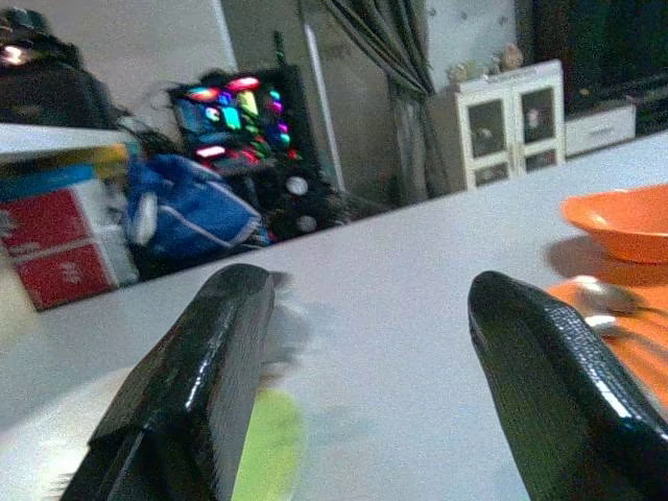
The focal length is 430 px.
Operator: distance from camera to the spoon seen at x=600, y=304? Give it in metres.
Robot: 0.393 metres
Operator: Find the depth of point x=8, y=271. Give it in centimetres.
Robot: 75.1 centimetres
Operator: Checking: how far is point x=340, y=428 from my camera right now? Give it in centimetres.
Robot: 33.0 centimetres
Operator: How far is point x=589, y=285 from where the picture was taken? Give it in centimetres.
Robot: 41.0 centimetres
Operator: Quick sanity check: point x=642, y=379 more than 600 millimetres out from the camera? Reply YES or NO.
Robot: NO
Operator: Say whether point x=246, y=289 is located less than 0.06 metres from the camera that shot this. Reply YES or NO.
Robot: NO
